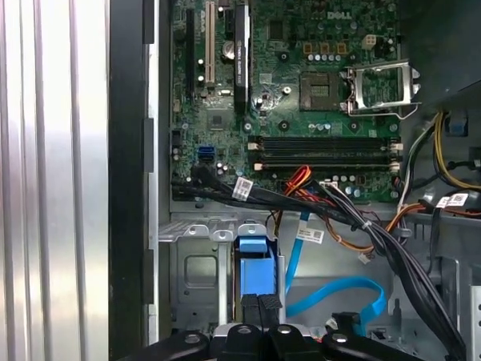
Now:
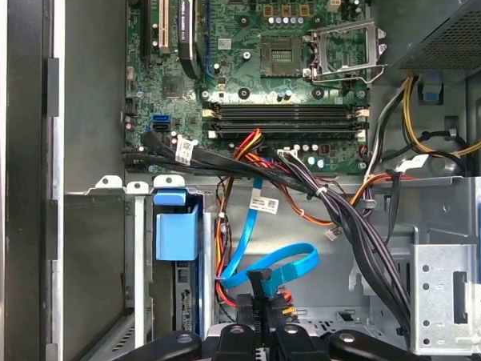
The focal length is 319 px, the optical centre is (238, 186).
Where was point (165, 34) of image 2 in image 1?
[211, 69]
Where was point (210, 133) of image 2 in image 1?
[256, 165]
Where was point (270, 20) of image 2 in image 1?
[310, 57]
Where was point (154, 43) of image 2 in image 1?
[200, 78]
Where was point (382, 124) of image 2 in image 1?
[413, 156]
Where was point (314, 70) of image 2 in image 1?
[350, 104]
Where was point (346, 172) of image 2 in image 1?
[379, 200]
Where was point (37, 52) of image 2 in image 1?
[136, 114]
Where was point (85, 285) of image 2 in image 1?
hidden
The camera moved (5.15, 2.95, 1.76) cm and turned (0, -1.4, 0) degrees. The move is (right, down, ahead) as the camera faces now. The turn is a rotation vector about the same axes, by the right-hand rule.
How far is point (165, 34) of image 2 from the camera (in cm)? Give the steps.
Same point in image 1: (211, 69)
Lens distortion: small
Without the rotation = (211, 69) rotated by (0, 1.4, 0) degrees = (219, 69)
Disparity in x = 219 - 165 = 54 px
Pixels from centre = 219 - 238 = -19 px
Depth = (focal length * move right - pixels from centre * move ahead) / disparity = (319 * 5.15 - (-19) * 1.76) / 54 = (1642.85 - (-33.44)) / 54 = 1676.29 / 54 = 31.0 cm
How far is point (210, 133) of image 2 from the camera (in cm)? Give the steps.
Same point in image 1: (256, 165)
Lens distortion: small
Without the rotation = (256, 165) rotated by (0, 1.4, 0) degrees = (264, 165)
Disparity in x = 264 - 210 = 54 px
Pixels from centre = 264 - 238 = 26 px
Depth = (focal length * move right - pixels from centre * move ahead) / disparity = (319 * 5.15 - 26 * 1.76) / 54 = (1642.85 - 45.76) / 54 = 1597.09 / 54 = 29.6 cm
